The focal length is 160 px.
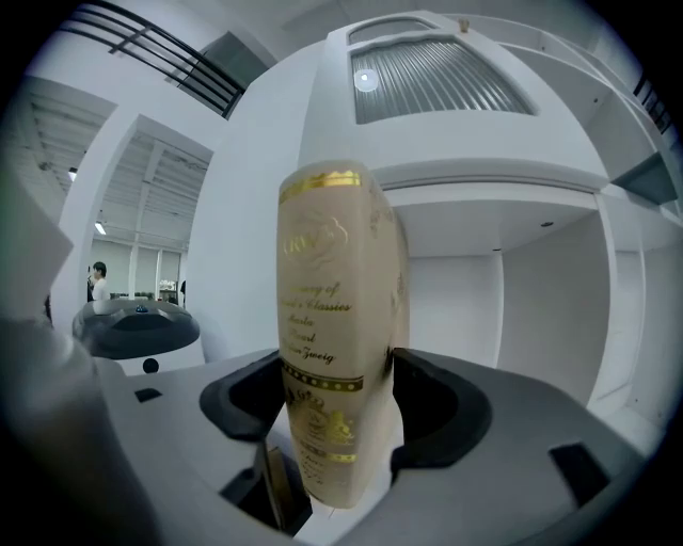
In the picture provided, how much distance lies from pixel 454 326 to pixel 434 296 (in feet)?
0.229

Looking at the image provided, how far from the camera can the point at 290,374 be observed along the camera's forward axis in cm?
6.3

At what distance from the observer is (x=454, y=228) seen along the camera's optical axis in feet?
0.482

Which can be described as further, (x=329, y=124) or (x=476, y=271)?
(x=476, y=271)

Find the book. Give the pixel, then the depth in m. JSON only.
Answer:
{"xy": [336, 305], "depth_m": 0.054}

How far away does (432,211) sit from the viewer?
0.386ft

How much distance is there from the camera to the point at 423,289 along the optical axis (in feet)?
0.969

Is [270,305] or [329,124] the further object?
[270,305]

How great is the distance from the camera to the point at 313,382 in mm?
56

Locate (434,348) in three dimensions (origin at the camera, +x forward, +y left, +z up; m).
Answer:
(0.273, -0.183, -0.152)

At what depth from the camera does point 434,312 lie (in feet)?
0.924

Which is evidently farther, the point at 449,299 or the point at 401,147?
the point at 449,299

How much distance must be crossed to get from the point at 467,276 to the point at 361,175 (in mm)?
310

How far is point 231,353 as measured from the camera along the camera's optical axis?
0.554 meters

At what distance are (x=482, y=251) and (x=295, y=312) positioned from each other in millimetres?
308

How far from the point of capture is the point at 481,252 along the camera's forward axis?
231 millimetres

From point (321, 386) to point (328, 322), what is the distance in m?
0.027

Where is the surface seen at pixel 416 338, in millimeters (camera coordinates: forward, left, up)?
(291, -150, -135)

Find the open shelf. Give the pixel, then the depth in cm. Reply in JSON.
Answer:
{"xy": [480, 283], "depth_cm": 24.8}
